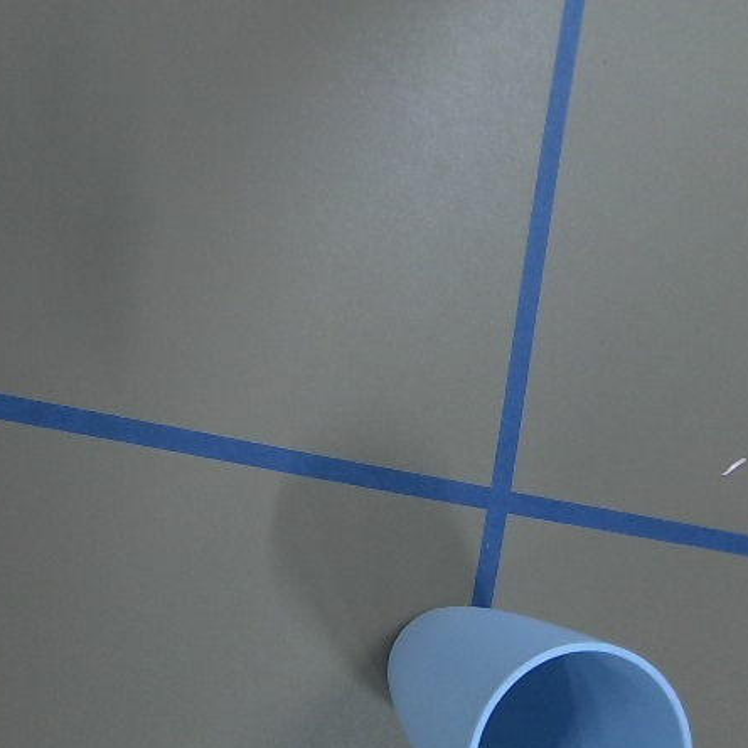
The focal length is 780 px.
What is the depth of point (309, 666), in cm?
33.3
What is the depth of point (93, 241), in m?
0.317
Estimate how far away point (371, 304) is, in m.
0.341
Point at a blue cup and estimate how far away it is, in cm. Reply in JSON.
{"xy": [546, 716], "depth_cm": 31.1}
